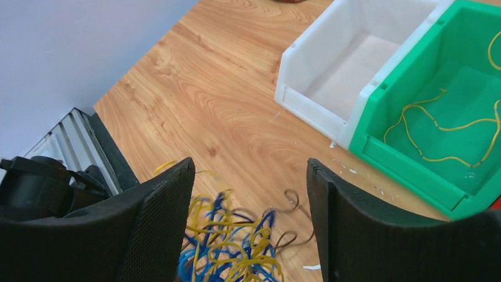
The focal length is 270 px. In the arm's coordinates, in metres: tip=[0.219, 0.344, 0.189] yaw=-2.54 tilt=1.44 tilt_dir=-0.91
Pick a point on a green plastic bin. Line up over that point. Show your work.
Green plastic bin: at (445, 63)
Where the gripper would land: (316, 230)
Offset right in the image: about 0.175 m
Offset up in the image: about 0.175 m
Image right, in the arm's axes = (cos(yaw), sin(yaw)) = (cos(-2.54), sin(-2.54)) = (-0.824, -0.566)
Image up, in the arm's axes = (-sin(yaw), cos(yaw)) = (0.566, -0.824)
Move = offset right * image right + offset up * image up = 0.175 * (-0.824, -0.566) + 0.175 * (0.566, -0.824) = (-0.045, -0.243) m
Target = tip + move = (0.219, 0.344) + (-0.045, -0.243) = (0.174, 0.101) m
Distance to move = sqrt((-0.045)^2 + (-0.243)^2) = 0.247 m
Lined up before moving (within 0.02 m)? 0.247 >= 0.02, so no
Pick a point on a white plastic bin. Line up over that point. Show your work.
White plastic bin: at (349, 49)
Where the gripper would land: (316, 230)
Offset right in the image: about 0.074 m
Offset up in the image: about 0.242 m
Image right, in the arm's axes = (cos(yaw), sin(yaw)) = (cos(-2.54), sin(-2.54)) = (-0.824, -0.566)
Image up, in the arm's axes = (-sin(yaw), cos(yaw)) = (0.566, -0.824)
Move = offset right * image right + offset up * image up = 0.074 * (-0.824, -0.566) + 0.242 * (0.566, -0.824) = (0.076, -0.241) m
Target = tip + move = (0.219, 0.344) + (0.076, -0.241) = (0.295, 0.103) m
Distance to move = sqrt(0.076^2 + (-0.241)^2) = 0.253 m
Lined up before moving (within 0.02 m)? 0.253 >= 0.02, so no
